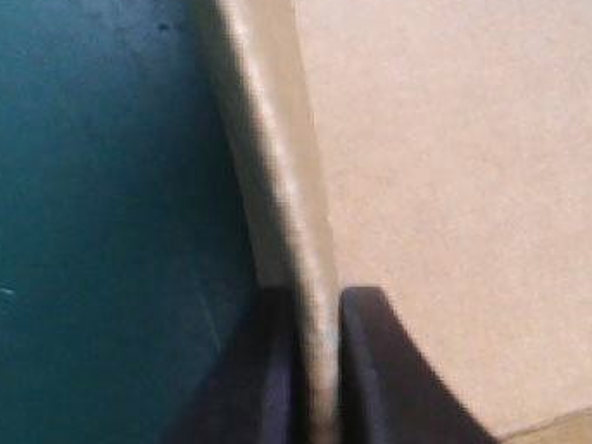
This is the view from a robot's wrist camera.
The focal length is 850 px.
Say which is nearer to the lens: the board at (561, 64) or the spot at pixel (368, 325). -> the spot at pixel (368, 325)
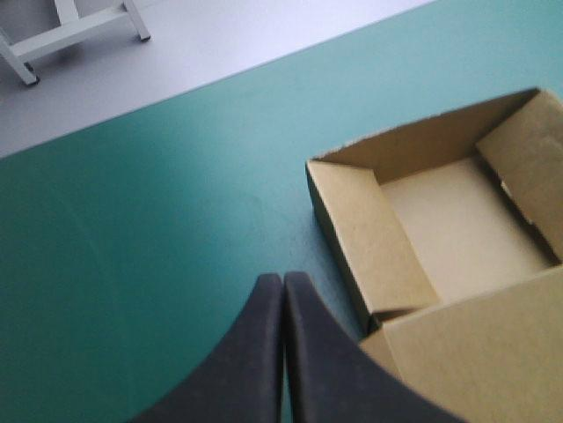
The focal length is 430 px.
Say which is nearer to the lens: the spot at pixel (313, 50) or the spot at pixel (184, 277). -> the spot at pixel (184, 277)
